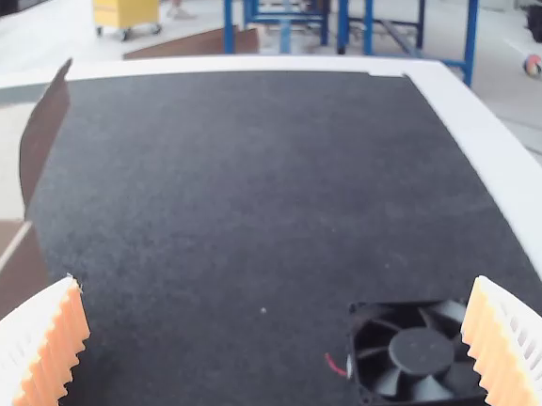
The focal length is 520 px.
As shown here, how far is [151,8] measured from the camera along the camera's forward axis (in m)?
3.132

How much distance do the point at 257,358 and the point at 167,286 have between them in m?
0.088

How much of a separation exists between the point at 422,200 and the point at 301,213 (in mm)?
111

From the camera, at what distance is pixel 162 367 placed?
0.285 m

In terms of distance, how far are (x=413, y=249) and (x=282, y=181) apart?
136mm

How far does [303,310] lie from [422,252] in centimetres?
11.3

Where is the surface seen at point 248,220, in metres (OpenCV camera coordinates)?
(-0.017, 0.014, 0.411)

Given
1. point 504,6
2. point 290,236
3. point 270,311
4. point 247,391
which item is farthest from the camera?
point 504,6

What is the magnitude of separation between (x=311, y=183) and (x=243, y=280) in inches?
5.51

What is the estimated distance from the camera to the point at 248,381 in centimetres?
28.0

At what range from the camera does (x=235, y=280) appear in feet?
1.150

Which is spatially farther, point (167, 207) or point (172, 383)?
point (167, 207)

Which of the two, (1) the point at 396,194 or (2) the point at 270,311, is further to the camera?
(1) the point at 396,194

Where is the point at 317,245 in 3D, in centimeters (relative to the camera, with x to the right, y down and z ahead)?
(3.5, 3.2, 38.5)

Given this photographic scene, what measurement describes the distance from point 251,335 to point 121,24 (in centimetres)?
314.7

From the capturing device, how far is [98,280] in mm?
352

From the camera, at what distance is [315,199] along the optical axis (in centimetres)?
43.8

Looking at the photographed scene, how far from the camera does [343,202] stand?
43.5 cm

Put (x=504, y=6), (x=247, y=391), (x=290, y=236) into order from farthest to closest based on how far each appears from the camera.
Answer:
1. (x=504, y=6)
2. (x=290, y=236)
3. (x=247, y=391)

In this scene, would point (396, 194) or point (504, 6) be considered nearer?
point (396, 194)

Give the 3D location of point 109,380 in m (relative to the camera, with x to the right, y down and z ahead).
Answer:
(-0.095, 0.105, 0.278)

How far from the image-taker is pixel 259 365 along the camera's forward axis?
0.289m

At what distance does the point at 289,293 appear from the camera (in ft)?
1.115
